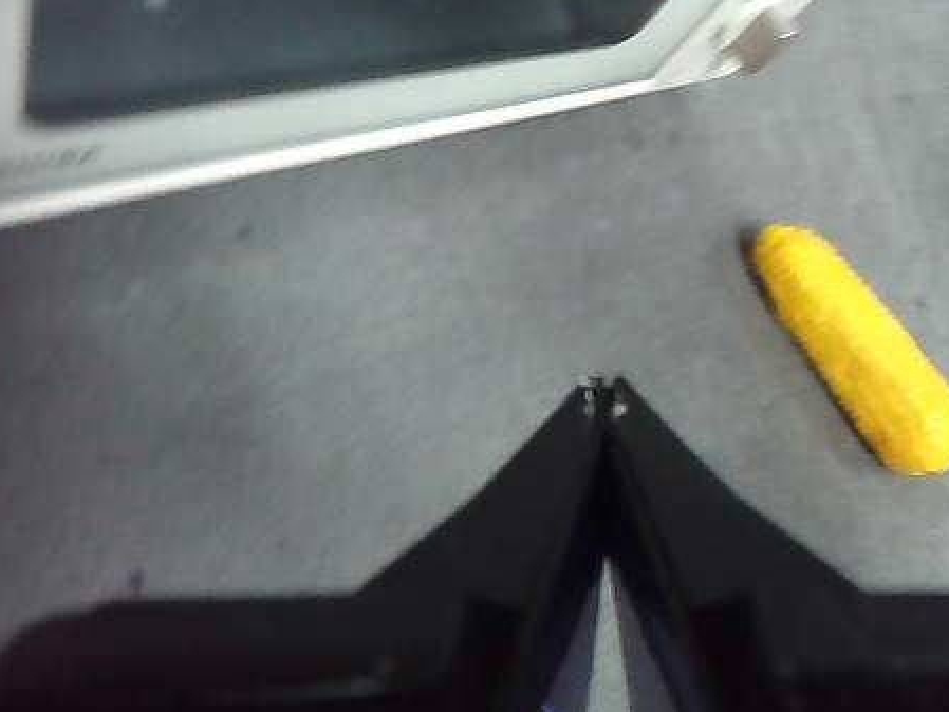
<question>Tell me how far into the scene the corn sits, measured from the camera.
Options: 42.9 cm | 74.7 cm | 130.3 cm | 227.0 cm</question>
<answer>42.9 cm</answer>
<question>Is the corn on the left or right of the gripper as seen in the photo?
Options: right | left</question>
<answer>right</answer>
